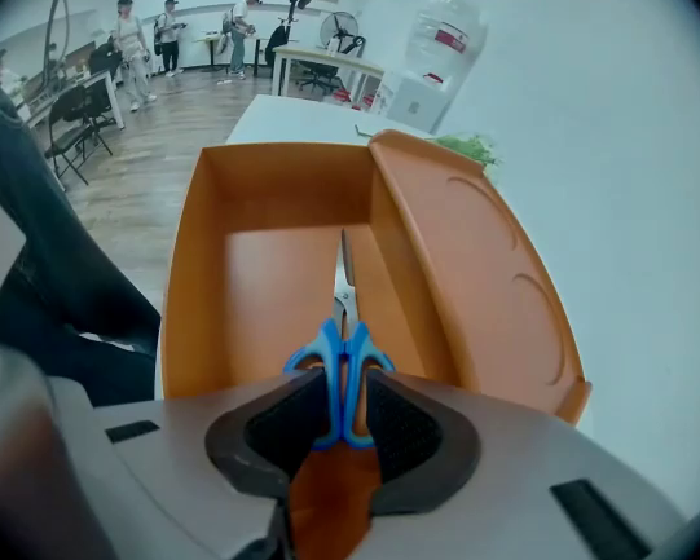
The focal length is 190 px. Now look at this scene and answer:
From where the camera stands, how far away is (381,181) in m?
0.154

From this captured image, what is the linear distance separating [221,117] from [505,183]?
7.751 feet

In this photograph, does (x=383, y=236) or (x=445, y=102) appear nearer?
(x=383, y=236)

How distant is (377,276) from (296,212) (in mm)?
92

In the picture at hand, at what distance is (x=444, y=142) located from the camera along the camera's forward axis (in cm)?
28.9

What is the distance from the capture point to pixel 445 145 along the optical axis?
0.941 feet

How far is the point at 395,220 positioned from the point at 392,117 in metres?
1.057

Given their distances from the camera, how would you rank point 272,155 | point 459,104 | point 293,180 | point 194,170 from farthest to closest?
point 459,104 → point 293,180 → point 272,155 → point 194,170

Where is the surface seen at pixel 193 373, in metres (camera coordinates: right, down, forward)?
(-0.078, 0.048, 0.077)

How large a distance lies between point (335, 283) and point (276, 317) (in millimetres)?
49

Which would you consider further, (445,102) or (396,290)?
(445,102)

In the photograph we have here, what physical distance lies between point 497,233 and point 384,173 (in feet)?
0.353

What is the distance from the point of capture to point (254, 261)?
0.142 metres

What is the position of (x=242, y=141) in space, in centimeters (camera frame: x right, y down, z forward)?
(-14.4, -18.5, 20.7)

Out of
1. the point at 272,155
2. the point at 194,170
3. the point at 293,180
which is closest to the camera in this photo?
the point at 194,170

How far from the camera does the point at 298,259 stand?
0.500 ft

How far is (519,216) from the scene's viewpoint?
520 mm

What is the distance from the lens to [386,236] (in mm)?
162

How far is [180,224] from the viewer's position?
0.269 ft

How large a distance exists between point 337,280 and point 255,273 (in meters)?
0.063

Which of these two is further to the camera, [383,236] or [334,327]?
[383,236]

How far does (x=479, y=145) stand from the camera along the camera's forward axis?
28.0cm

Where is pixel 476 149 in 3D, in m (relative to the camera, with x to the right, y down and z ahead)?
(0.234, -0.236, 0.280)
